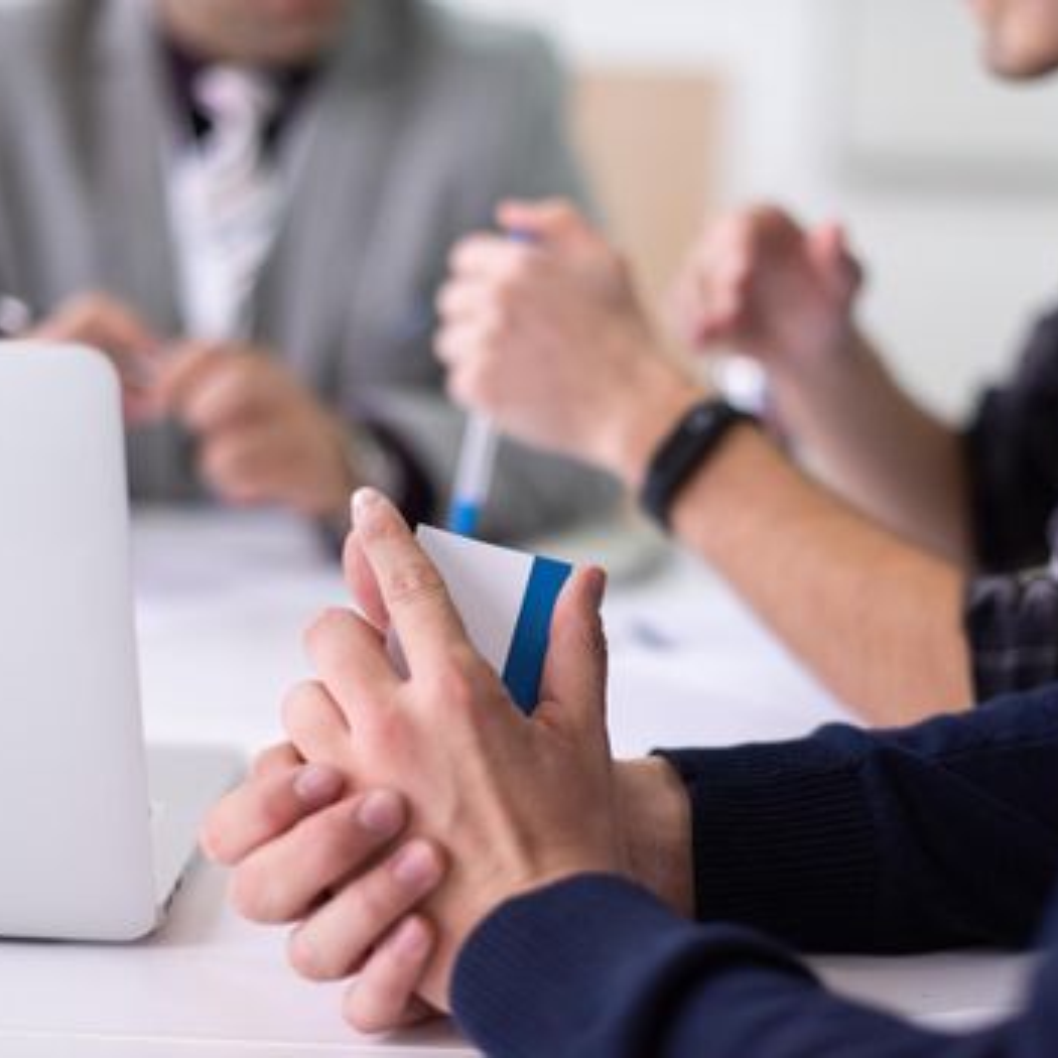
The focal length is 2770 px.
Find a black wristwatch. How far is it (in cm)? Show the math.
Pixel: (687, 454)
Edge pixels: (645, 509), (723, 400)
Apparent size = sqrt((723 - 645)^2 + (509 - 400)^2) = 134 px
True size: about 5.8 cm
Distance = focal length * true size / apparent size = 2770 * 5.8 / 134 = 119.9 cm
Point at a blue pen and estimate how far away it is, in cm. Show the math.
Pixel: (476, 464)
Edge pixels: (460, 533), (521, 234)
Apparent size = sqrt((521 - 460)^2 + (533 - 234)^2) = 305 px
True size: about 15.7 cm
Distance = focal length * true size / apparent size = 2770 * 15.7 / 305 = 142.6 cm
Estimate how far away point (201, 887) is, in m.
0.908
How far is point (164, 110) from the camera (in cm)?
165.4
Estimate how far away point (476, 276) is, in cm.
128.9
